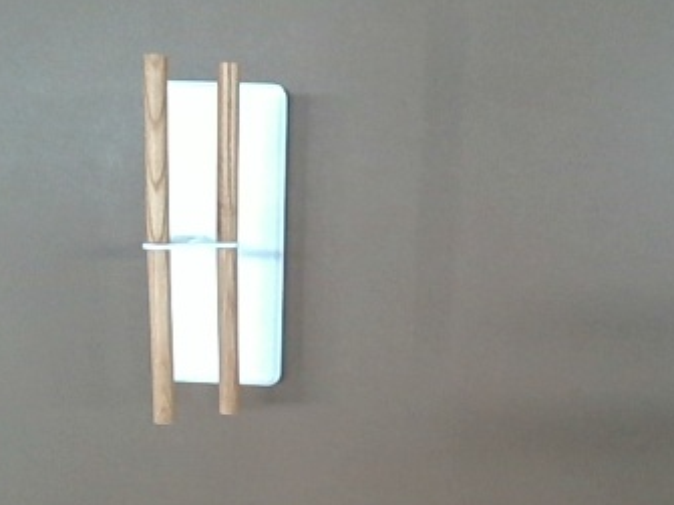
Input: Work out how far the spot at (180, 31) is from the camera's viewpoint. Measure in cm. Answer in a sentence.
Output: From the lens, the spot at (180, 31) is about 63.3 cm away.
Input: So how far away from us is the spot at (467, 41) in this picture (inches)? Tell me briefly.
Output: The spot at (467, 41) sits 24.4 in from the camera.
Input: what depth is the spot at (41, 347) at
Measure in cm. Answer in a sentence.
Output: The spot at (41, 347) has a depth from the camera of 65.5 cm.
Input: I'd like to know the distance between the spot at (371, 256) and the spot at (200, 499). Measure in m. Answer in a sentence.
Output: The direct distance between the spot at (371, 256) and the spot at (200, 499) works out to 0.255 m.
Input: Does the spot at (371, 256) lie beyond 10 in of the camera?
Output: Yes.
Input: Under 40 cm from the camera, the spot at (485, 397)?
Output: No.
